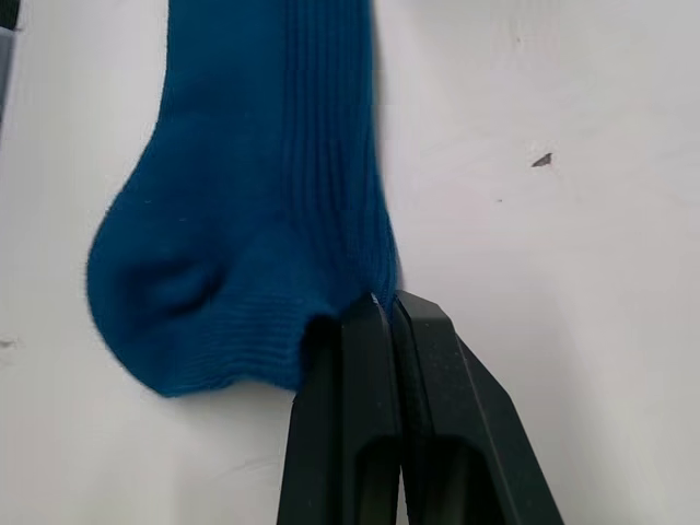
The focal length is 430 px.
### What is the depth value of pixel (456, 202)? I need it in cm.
11.3 cm

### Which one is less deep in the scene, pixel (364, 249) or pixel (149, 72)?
Pixel (364, 249)

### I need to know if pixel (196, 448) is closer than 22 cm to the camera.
Yes

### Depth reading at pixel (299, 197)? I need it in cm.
10.8 cm

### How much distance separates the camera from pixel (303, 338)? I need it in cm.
8.4 cm

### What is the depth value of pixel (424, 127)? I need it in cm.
12.1 cm

